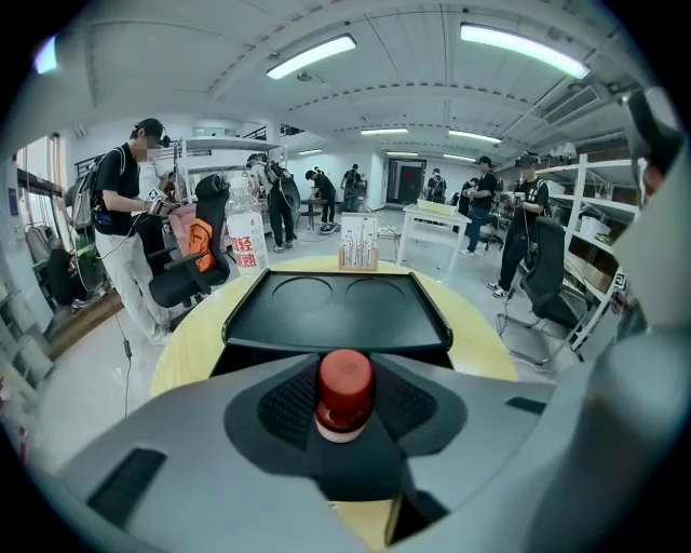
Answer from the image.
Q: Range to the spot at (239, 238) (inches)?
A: Around 10.0 inches.
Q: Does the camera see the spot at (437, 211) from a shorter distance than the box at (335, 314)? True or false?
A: false
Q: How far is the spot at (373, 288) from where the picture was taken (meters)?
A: The depth is 0.232 meters.
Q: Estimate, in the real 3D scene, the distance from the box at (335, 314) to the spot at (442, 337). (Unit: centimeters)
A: Looks like 12.4 centimeters.
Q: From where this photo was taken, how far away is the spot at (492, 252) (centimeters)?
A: 280.7 centimeters.
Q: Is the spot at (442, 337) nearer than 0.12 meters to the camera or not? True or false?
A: false
